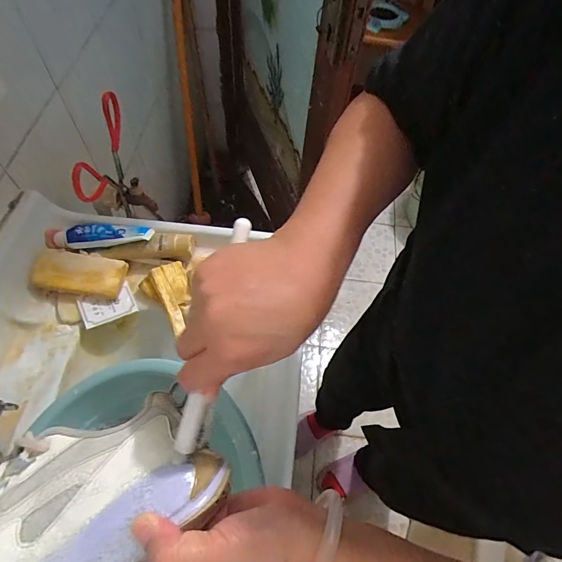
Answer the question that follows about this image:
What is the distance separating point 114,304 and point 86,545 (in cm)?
42.8

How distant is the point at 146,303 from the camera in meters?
0.62

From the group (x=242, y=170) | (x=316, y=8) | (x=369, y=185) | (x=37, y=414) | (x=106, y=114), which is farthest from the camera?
(x=242, y=170)

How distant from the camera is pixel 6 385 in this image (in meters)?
0.54

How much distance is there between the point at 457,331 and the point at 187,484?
0.43 meters

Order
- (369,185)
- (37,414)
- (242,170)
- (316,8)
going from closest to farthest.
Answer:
(369,185) < (37,414) < (316,8) < (242,170)

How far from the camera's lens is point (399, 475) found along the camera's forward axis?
27.90 inches

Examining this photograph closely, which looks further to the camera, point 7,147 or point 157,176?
point 157,176

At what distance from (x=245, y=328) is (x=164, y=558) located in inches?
5.25

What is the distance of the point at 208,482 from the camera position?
0.25m

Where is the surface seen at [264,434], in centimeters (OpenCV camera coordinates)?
(-2.2, 20.9, 52.0)

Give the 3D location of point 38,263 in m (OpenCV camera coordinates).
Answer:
(-0.375, -0.027, 0.591)

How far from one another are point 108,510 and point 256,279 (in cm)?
16.9

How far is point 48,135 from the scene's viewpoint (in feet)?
2.32

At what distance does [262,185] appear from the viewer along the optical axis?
4.685 ft

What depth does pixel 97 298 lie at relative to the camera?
1.984 feet

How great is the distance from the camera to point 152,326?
0.63 metres

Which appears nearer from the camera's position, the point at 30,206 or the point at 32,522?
the point at 32,522

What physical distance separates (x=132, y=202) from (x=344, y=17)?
477 millimetres

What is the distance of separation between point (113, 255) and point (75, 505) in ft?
1.47

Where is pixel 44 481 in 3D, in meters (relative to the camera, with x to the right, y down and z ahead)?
(-0.147, 0.125, 0.238)

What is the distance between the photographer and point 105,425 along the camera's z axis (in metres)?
0.54
